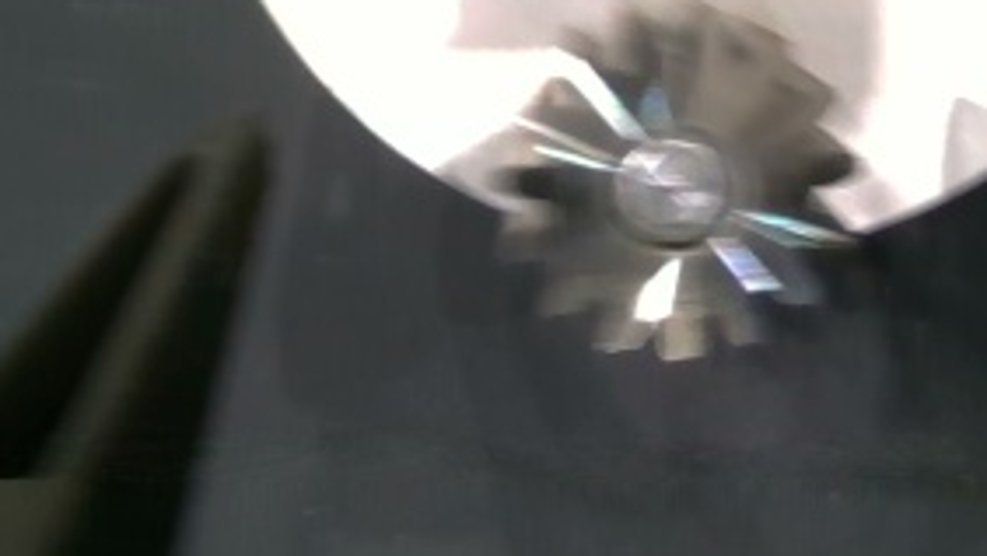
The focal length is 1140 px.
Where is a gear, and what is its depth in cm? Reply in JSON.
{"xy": [677, 141], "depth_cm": 13.0}
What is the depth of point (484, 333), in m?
0.18
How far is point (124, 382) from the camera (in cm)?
8.5
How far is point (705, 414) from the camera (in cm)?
18.0
